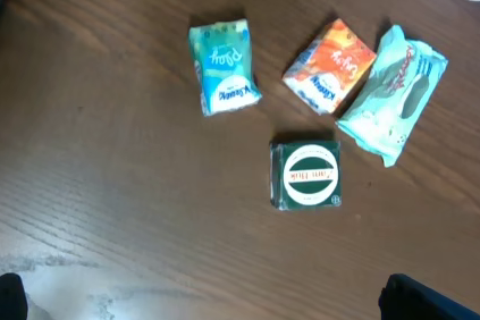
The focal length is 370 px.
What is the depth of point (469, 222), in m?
0.408
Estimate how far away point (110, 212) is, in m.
0.336
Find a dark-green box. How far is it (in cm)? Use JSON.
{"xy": [304, 160], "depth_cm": 34.0}
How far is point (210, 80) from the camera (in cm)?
31.4
